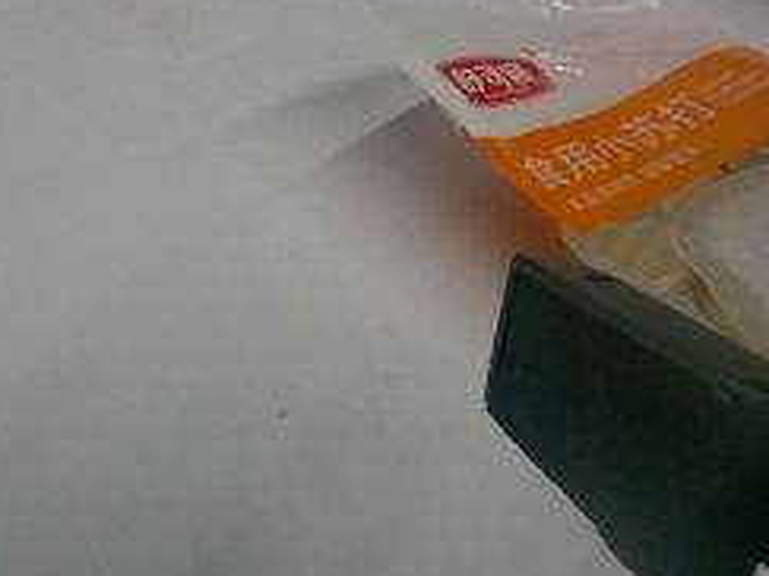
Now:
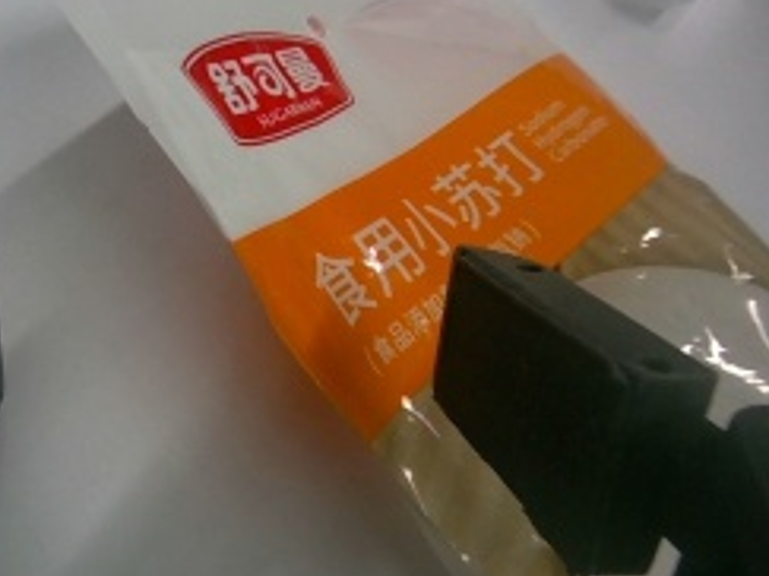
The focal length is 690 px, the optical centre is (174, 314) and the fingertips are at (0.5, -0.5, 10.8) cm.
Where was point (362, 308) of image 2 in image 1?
[559, 184]
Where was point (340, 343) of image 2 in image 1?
[550, 197]
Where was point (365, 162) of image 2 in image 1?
[563, 117]
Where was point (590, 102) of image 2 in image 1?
[761, 68]
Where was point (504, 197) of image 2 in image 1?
[680, 129]
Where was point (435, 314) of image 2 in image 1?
[620, 186]
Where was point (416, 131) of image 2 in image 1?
[605, 100]
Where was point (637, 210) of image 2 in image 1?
out of view
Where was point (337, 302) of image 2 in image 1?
[541, 179]
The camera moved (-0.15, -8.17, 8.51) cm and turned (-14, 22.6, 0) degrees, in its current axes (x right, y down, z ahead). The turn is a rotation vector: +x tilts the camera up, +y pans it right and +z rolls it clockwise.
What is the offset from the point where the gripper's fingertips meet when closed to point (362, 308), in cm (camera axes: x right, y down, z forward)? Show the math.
Match in image 1: (559, 184)
Lens distortion: small
Corrected for the turn = (559, 184) rotated by (14, -22.6, 0) degrees = (267, 25)
Disparity in y = 25 - 308 = -283 px
Pixels from centre = 25 - 314 = -289 px
Depth = (focal length * move down - pixels from centre * move ahead) / disparity = (690 * (-8.17) - (-289) * 8.51) / (-283) = (-5637.3 - (-2459.39)) / (-283) = -3177.91 / (-283) = 11.2 cm
Right of the camera = (x - centre x) * depth / focal length = (362 - 174) * 11.2 / 690 = 3.1 cm
Down from the camera = (y - centre y) * depth / focal length = (308 - 314) * 11.2 / 690 = -0.1 cm
Offset = (right, down, depth) - fingertips = (3.1, -0.1, 11.2) - (0.5, -0.5, 10.8) = (2.6, 0.4, 0.4) cm
Between the fingers? maybe
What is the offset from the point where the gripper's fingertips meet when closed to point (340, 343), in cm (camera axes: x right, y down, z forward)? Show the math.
Match in image 1: (550, 197)
Lens distortion: small
Corrected for the turn = (550, 197) rotated by (14, -22.6, 0) degrees = (259, 37)
Disparity in y = 37 - 343 = -306 px
Pixels from centre = 37 - 314 = -277 px
Depth = (focal length * move down - pixels from centre * move ahead) / disparity = (690 * (-8.17) - (-277) * 8.51) / (-306) = (-5637.3 - (-2357.27)) / (-306) = -3280.03 / (-306) = 10.7 cm
Right of the camera = (x - centre x) * depth / focal length = (340 - 174) * 10.7 / 690 = 2.6 cm
Down from the camera = (y - centre y) * depth / focal length = (343 - 314) * 10.7 / 690 = 0.4 cm
Offset = (right, down, depth) - fingertips = (2.6, 0.4, 10.7) - (0.5, -0.5, 10.8) = (2.1, 0.9, -0.1) cm
Between the fingers? maybe
